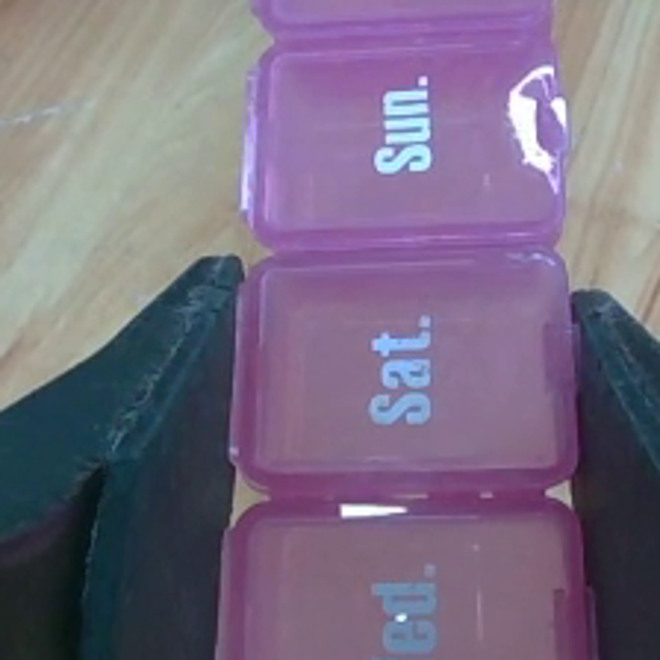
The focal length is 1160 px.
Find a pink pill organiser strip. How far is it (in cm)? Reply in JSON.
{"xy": [405, 578], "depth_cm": 12.2}
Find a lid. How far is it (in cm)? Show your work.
Pixel: (396, 643)
Opposite edges: (221, 642), (587, 638)
Size in pixels = sqrt((587 - 221)^2 + (642 - 638)^2) = 366 px
Physical size: about 3.8 cm
Depth = focal length * physical size / size in pixels = 1160 * 3.8 / 366 = 12.0 cm
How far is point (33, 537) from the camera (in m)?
0.066
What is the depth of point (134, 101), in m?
0.299
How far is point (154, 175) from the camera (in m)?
0.286
